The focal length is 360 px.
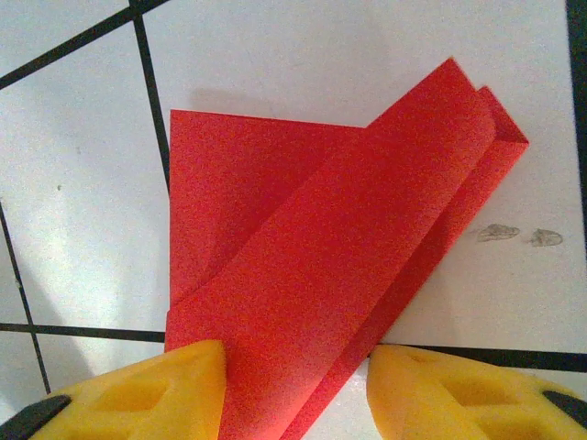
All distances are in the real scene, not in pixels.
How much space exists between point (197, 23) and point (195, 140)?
3.0 cm

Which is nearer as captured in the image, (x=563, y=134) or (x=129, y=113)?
(x=563, y=134)

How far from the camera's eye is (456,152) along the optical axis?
0.067 meters

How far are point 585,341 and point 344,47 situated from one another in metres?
0.078

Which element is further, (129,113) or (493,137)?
(129,113)

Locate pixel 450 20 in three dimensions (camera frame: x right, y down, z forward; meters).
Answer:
(0.031, -0.040, 0.070)

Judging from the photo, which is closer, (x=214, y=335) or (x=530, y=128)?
(x=530, y=128)

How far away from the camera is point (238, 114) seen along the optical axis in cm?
9.4

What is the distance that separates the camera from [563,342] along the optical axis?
7.1 cm

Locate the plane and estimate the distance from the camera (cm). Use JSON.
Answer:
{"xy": [349, 247], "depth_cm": 7.7}

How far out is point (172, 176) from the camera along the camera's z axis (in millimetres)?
104

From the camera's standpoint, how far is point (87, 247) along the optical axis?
0.132 m

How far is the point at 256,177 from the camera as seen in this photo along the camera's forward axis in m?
0.090

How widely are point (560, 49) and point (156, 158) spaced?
100 millimetres

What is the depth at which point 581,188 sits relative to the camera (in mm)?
66

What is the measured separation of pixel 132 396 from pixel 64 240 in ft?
0.295

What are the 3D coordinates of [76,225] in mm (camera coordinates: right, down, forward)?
(-80, 0, 132)

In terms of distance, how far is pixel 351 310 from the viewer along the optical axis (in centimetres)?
7.9
